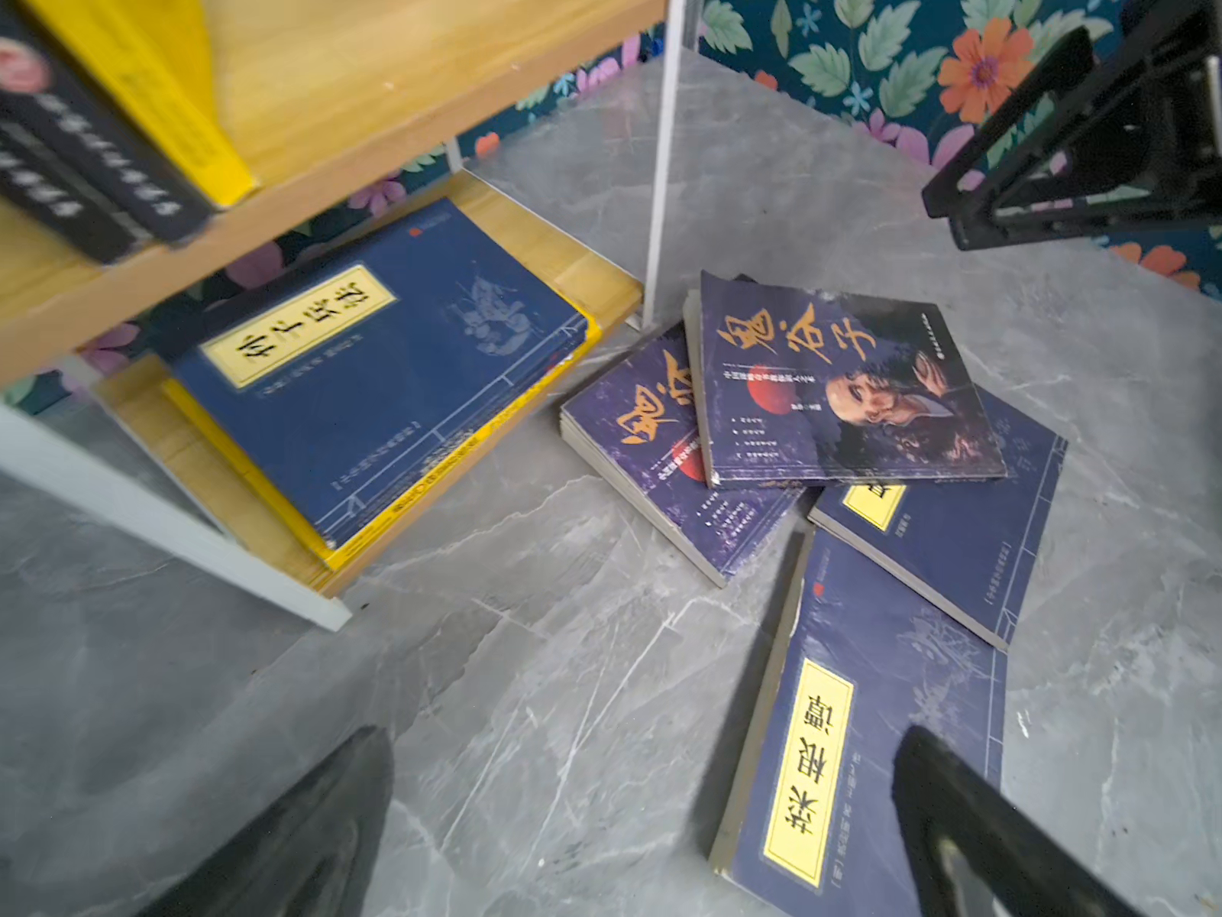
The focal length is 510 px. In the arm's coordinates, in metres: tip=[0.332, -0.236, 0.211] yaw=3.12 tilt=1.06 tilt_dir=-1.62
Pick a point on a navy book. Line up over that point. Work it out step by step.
Navy book: pixel (952, 536)
Spot straight below the gripper: (616, 807)
Error right in the image: about 0.213 m
Error up in the image: about 0.137 m
Image right, in the arm's axes = (cos(yaw), sin(yaw)) = (cos(3.12), sin(3.12)) = (-1.000, 0.022)
Image up, in the arm's axes = (-sin(yaw), cos(yaw)) = (-0.022, -1.000)
Move = error right * image right + error up * image up = 0.213 * (-1.000, 0.022) + 0.137 * (-0.022, -1.000) = (-0.216, -0.132) m
Goal = tip + move = (0.332, -0.236) + (-0.216, -0.132) = (0.116, -0.368) m
Distance to move = sqrt((-0.216)^2 + (-0.132)^2) = 0.253 m
Lined up before the move (within 0.02 m)? 0.253 >= 0.02, so no
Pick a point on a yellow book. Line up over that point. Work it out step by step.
Yellow book: pixel (137, 46)
Spot straight below the gripper: (616, 807)
Error right in the image: about -0.109 m
Error up in the image: about 0.117 m
Image right, in the arm's axes = (cos(yaw), sin(yaw)) = (cos(3.12), sin(3.12)) = (-1.000, 0.022)
Image up, in the arm's axes = (-sin(yaw), cos(yaw)) = (-0.022, -1.000)
Move = error right * image right + error up * image up = -0.109 * (-1.000, 0.022) + 0.117 * (-0.022, -1.000) = (0.106, -0.119) m
Goal = tip + move = (0.332, -0.236) + (0.106, -0.119) = (0.438, -0.355) m
Distance to move = sqrt(0.106^2 + (-0.119)^2) = 0.159 m
Lined up before the move (within 0.02 m)? 0.159 >= 0.02, so no
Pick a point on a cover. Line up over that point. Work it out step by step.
Cover: pixel (835, 393)
Spot straight below the gripper: (616, 807)
Error right in the image: about 0.147 m
Error up in the image: about 0.230 m
Image right, in the arm's axes = (cos(yaw), sin(yaw)) = (cos(3.12), sin(3.12)) = (-1.000, 0.022)
Image up, in the arm's axes = (-sin(yaw), cos(yaw)) = (-0.022, -1.000)
Move = error right * image right + error up * image up = 0.147 * (-1.000, 0.022) + 0.230 * (-0.022, -1.000) = (-0.152, -0.227) m
Goal = tip + move = (0.332, -0.236) + (-0.152, -0.227) = (0.180, -0.463) m
Distance to move = sqrt((-0.152)^2 + (-0.227)^2) = 0.273 m
Lined up before the move (within 0.02 m)? 0.273 >= 0.02, so no
